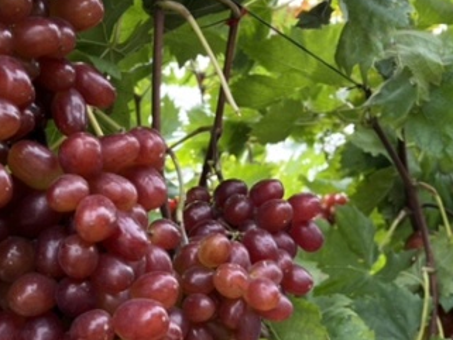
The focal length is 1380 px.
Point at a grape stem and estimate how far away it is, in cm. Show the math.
Pixel: (415, 212)
Endpoints: (373, 116), (435, 333)
Apparent span = √((435 − 373)² + (333 − 116)²) = 226 px
Real span ≈ 24.7 cm
Depth = focal length × real span / apparent span = 1380 × 24.7 / 226 = 150.8 cm
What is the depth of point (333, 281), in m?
1.508
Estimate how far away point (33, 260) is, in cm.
95.5
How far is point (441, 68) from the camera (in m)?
1.340
